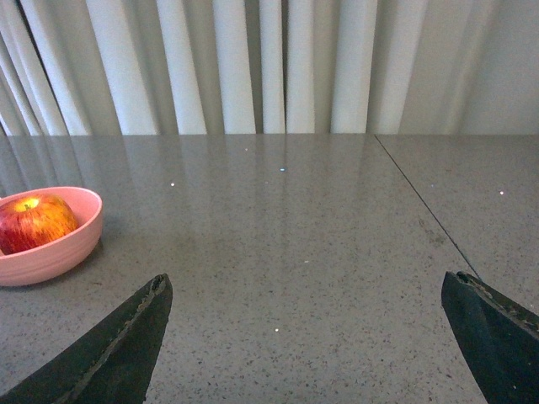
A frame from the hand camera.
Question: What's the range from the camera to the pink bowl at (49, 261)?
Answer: roughly 30.0cm

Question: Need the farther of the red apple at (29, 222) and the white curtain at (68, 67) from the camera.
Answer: the white curtain

